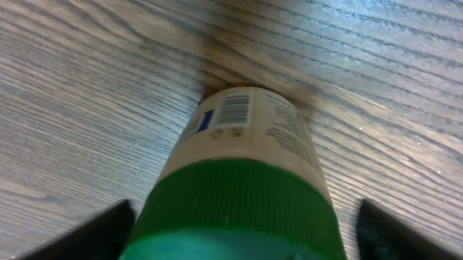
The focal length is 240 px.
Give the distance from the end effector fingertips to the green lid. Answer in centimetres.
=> 4.3 cm
